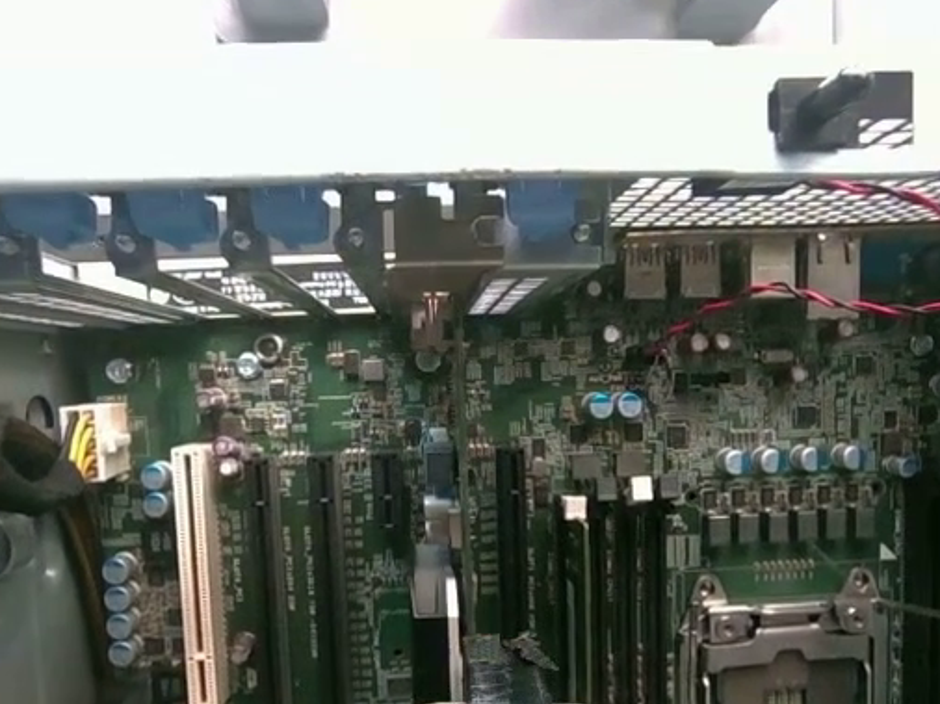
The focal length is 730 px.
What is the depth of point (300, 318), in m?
0.24
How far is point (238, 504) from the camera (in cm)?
24.0
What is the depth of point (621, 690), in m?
0.25
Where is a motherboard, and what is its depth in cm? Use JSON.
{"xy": [625, 498], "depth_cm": 24.0}
